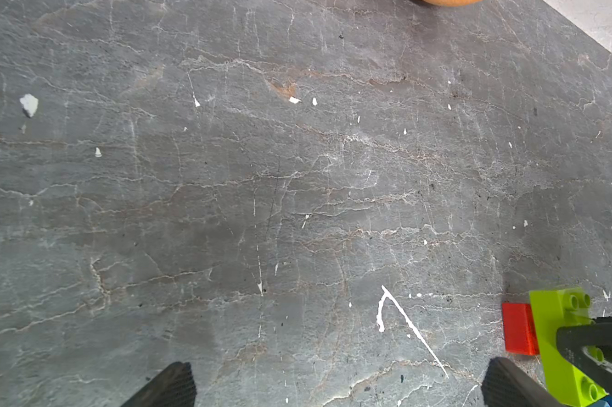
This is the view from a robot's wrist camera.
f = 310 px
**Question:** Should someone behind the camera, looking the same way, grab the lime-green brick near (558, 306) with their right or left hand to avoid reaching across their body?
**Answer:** Right.

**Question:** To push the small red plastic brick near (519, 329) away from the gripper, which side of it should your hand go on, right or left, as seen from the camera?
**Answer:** Left.

